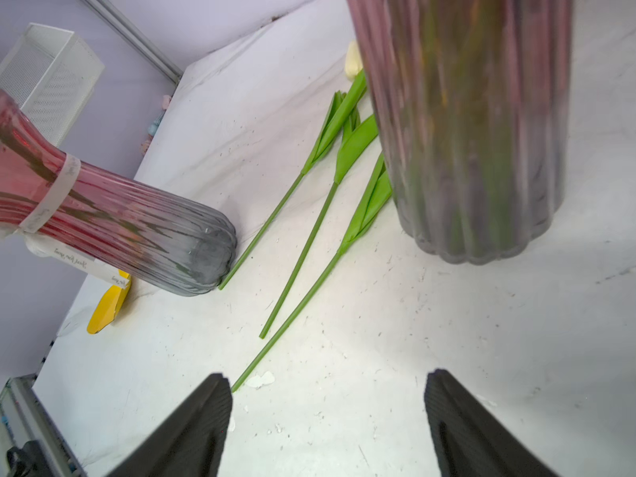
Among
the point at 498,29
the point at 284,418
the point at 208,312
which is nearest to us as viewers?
the point at 498,29

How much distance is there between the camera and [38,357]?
563 millimetres

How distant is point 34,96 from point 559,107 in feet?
2.11

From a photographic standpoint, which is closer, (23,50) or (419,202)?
(419,202)

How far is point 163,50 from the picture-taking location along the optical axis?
2.221 ft

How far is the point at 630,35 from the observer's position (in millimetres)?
190

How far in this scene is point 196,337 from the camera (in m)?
0.32

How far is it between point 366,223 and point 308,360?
0.406 ft

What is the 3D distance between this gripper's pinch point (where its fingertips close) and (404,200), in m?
0.10

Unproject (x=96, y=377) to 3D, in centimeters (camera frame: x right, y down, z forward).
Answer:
(-32.0, 18.8, 39.9)

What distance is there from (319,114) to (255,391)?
30.2cm

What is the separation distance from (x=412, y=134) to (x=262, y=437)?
250 millimetres

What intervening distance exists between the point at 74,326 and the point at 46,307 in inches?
5.43

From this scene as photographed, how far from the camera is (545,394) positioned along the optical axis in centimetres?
15.2

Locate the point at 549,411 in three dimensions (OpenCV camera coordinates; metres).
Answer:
(0.131, 0.091, 0.149)

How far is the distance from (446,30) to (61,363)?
663mm

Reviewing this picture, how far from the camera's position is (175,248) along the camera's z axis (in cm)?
27.6

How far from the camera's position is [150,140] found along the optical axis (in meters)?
0.71

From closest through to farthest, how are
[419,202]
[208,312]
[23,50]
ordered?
[419,202] → [208,312] → [23,50]

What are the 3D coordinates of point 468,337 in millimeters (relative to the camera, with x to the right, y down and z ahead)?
(103, 62, 180)

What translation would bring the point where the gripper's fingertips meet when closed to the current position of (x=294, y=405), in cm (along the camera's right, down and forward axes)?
(-2.2, 8.1, 13.1)

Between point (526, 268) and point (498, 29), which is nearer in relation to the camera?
point (498, 29)

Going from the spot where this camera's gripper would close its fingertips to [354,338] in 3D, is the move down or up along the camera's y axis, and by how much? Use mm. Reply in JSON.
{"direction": "down", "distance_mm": 28}

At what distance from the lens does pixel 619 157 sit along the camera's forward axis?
170 mm

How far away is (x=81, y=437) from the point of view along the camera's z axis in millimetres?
367

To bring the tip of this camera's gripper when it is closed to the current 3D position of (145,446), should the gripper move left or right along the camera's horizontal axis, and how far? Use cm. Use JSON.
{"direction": "left", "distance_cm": 4.4}
